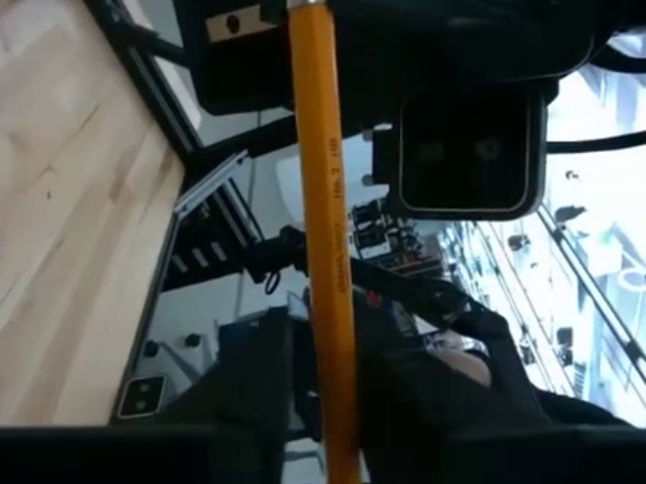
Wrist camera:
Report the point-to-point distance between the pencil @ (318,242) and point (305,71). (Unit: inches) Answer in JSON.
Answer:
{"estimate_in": 1.1}
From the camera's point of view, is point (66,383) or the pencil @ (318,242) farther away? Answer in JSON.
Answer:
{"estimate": "point (66,383)"}
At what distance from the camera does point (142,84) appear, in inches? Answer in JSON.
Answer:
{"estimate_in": 27.6}
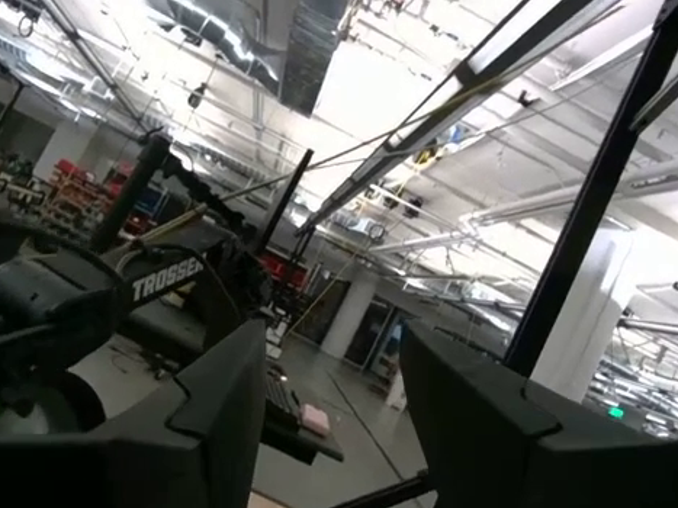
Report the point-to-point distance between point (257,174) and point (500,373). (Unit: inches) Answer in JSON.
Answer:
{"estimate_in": 181.2}
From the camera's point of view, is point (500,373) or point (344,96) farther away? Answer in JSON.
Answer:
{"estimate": "point (344,96)"}
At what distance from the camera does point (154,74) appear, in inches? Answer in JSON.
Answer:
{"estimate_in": 164.1}
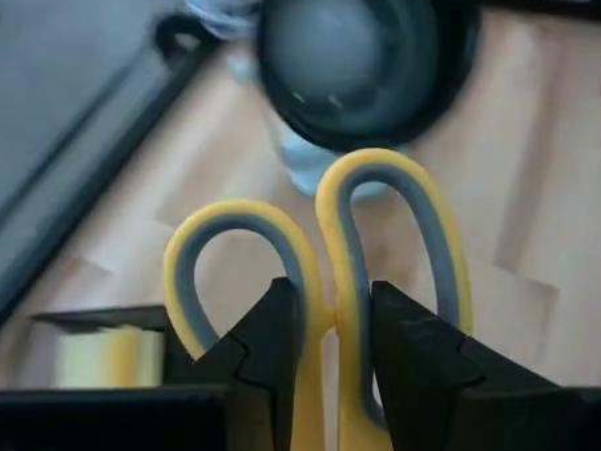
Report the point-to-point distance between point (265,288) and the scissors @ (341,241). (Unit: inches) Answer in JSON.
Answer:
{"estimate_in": 8.5}
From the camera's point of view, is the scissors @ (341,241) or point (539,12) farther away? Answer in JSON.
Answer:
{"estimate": "point (539,12)"}
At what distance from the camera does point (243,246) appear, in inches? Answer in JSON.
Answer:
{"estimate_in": 12.8}
